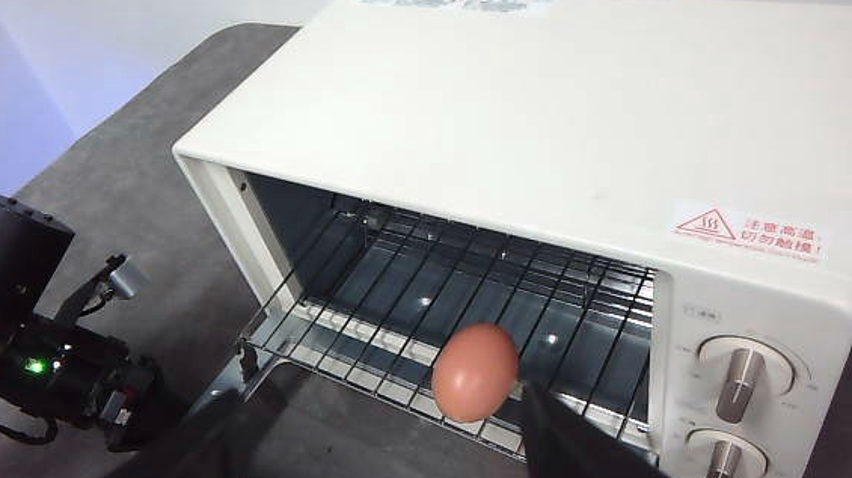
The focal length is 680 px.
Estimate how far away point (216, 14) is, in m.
0.971
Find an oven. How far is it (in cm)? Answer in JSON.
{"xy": [605, 178], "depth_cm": 30.7}
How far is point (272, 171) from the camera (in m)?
0.377
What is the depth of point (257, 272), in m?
0.488
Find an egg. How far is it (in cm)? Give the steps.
Position in the image: (475, 371)
Edge pixels: (451, 418), (497, 326)
Size in the image = sqrt((497 - 451)^2 + (418 - 326)^2) = 103 px
Real size ≈ 5.9 cm
Depth = focal length * real size / size in the image = 680 * 5.9 / 103 = 39.0 cm
